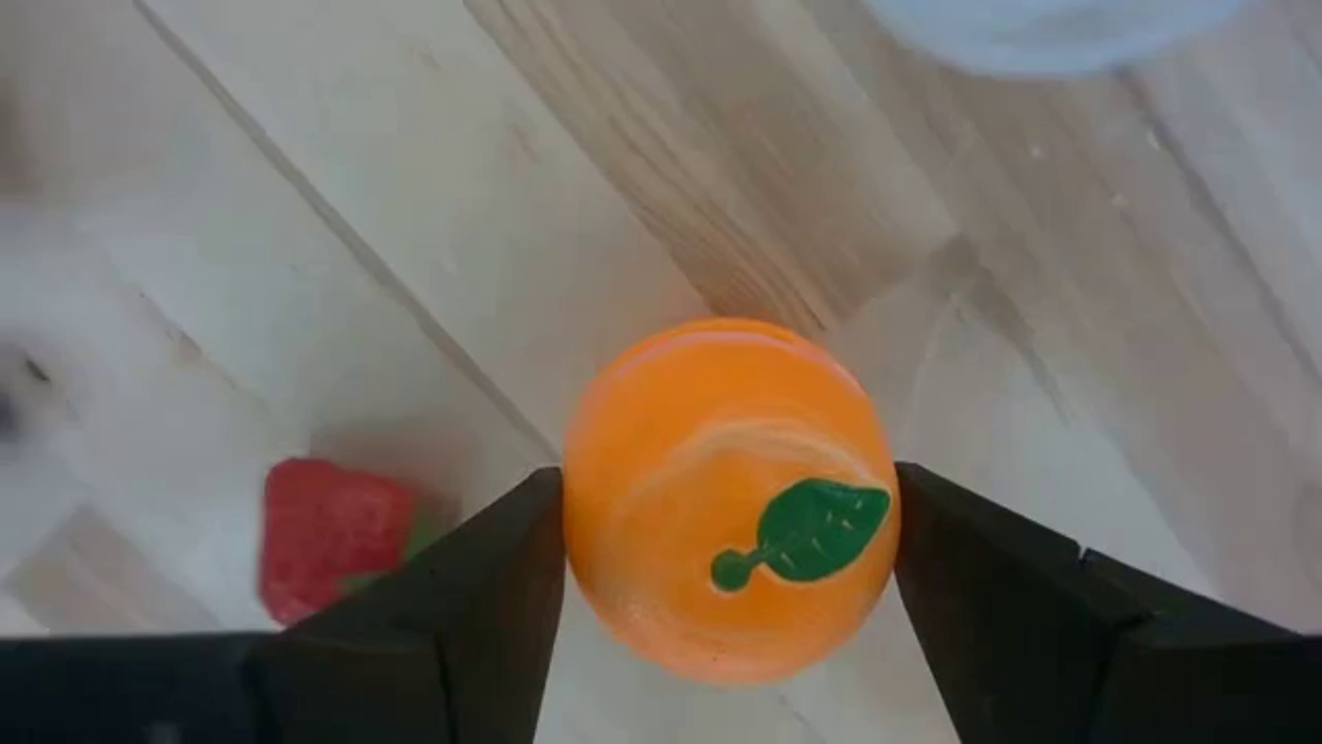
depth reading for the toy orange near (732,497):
8.6 cm.
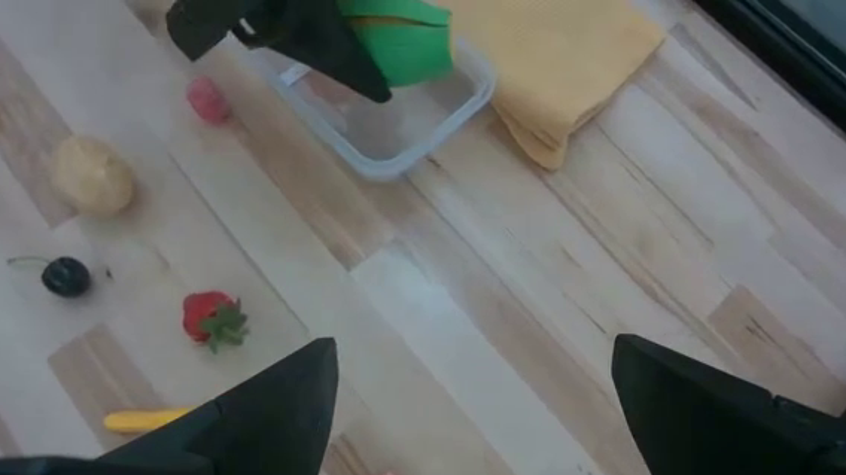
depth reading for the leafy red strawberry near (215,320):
28.5 cm.
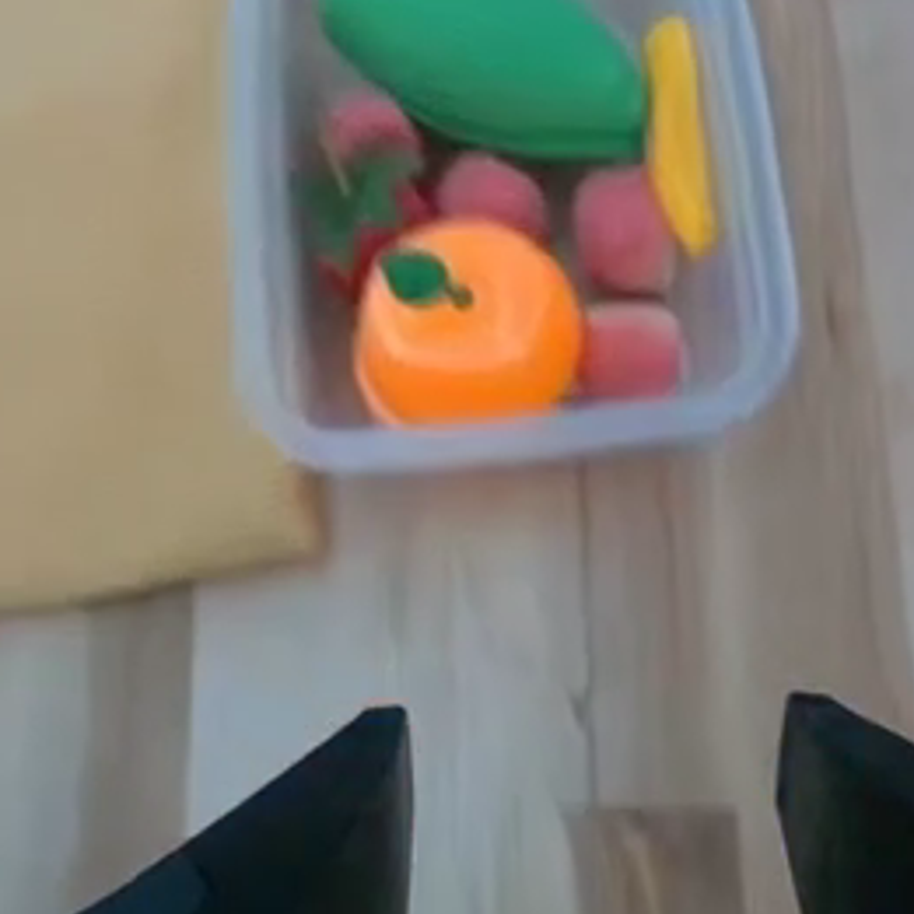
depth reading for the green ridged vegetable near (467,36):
27.9 cm.
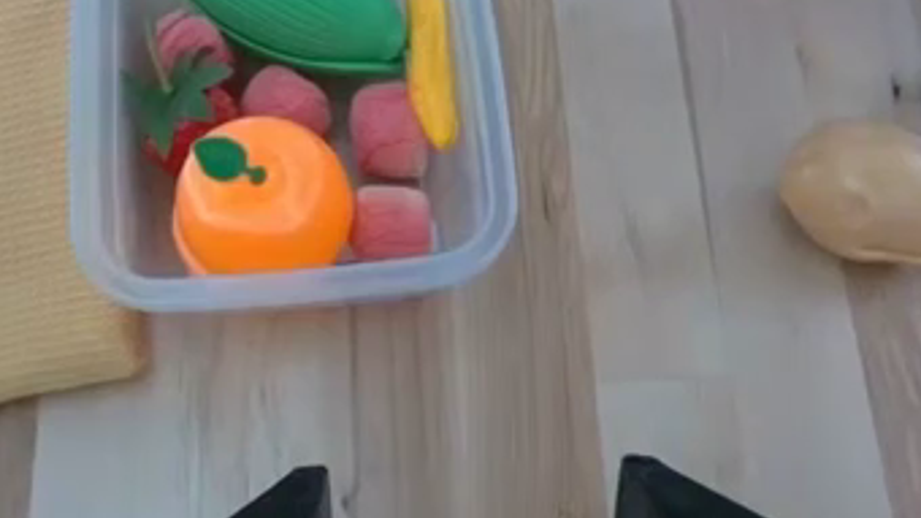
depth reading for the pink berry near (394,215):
27.1 cm.
